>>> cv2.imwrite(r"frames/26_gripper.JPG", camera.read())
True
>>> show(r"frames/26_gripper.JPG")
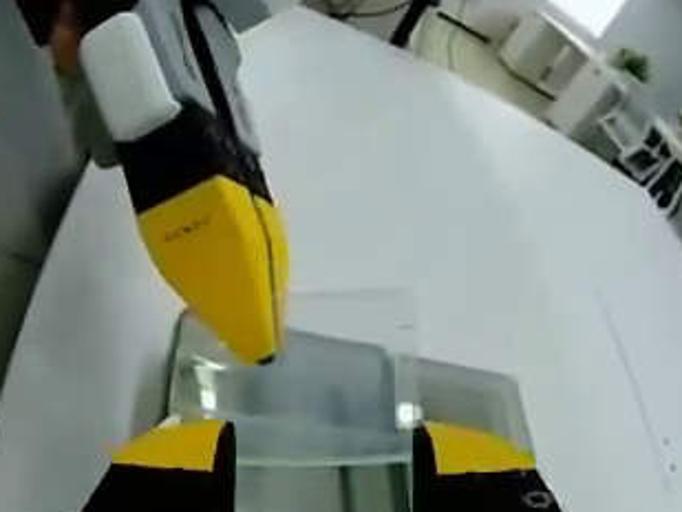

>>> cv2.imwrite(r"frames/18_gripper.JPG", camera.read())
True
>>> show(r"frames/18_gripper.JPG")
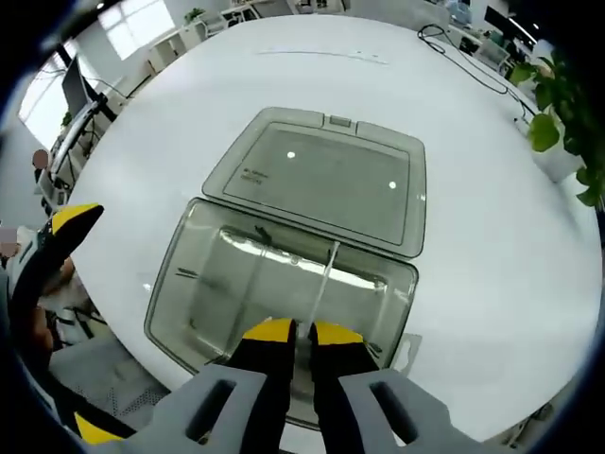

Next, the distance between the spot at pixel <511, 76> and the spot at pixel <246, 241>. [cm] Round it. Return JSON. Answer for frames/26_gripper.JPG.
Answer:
{"answer_cm": 482}
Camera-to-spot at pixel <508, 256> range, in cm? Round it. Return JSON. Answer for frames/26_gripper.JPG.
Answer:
{"answer_cm": 48}
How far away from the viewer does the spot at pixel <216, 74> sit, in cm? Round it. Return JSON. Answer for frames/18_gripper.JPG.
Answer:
{"answer_cm": 29}
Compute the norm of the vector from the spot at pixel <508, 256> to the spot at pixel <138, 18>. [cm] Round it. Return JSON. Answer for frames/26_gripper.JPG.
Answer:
{"answer_cm": 45}
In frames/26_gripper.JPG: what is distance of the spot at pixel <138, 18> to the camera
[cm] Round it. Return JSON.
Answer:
{"answer_cm": 10}
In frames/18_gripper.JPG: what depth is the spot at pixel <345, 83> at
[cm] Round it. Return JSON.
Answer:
{"answer_cm": 23}
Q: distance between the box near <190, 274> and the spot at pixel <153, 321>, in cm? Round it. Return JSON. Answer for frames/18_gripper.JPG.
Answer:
{"answer_cm": 5}
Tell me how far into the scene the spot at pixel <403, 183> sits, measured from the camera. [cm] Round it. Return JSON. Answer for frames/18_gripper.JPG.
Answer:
{"answer_cm": 14}
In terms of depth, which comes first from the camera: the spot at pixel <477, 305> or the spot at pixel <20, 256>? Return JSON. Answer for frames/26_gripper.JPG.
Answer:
{"answer": "spot at pixel <20, 256>"}
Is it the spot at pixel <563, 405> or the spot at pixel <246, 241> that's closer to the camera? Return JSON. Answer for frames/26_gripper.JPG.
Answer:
{"answer": "spot at pixel <246, 241>"}
